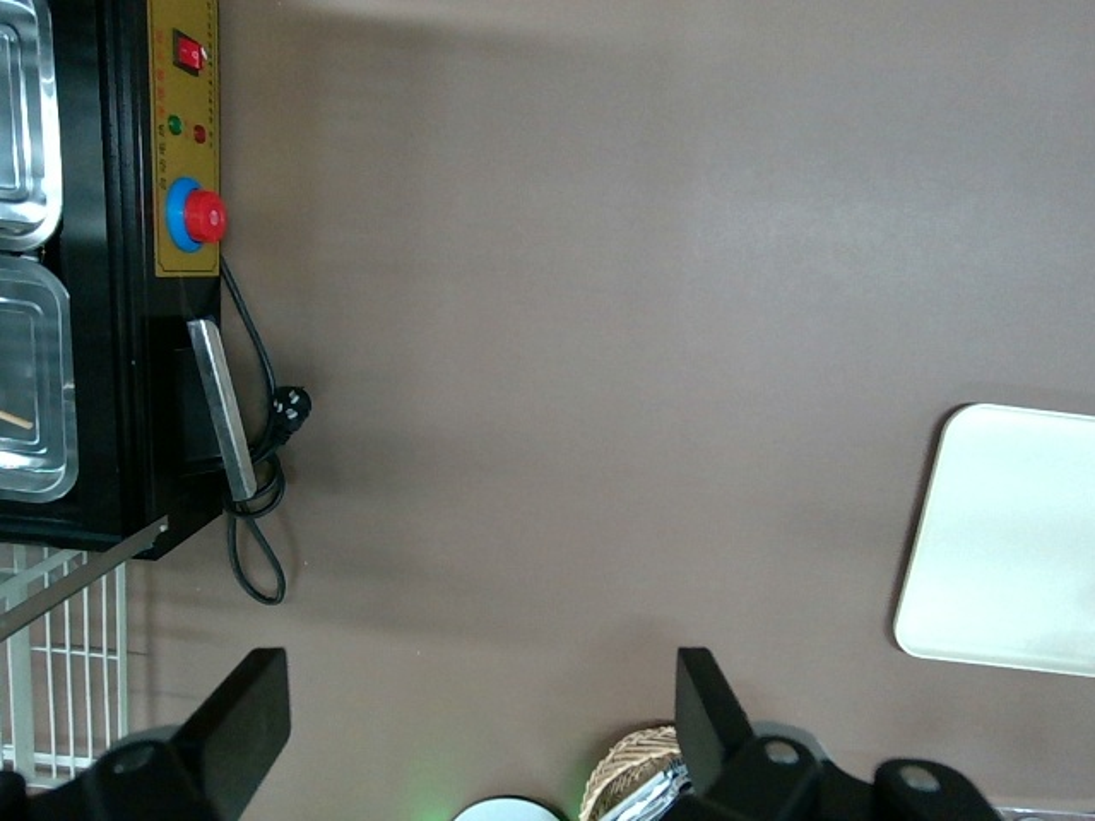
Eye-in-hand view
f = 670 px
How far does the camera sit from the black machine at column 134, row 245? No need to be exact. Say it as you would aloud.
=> forty-five centimetres
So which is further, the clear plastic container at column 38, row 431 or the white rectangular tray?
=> the white rectangular tray
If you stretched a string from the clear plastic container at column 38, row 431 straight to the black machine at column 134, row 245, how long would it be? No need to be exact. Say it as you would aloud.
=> fifteen centimetres
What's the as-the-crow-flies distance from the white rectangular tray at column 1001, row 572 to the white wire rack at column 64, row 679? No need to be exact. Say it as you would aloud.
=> ninety-four centimetres
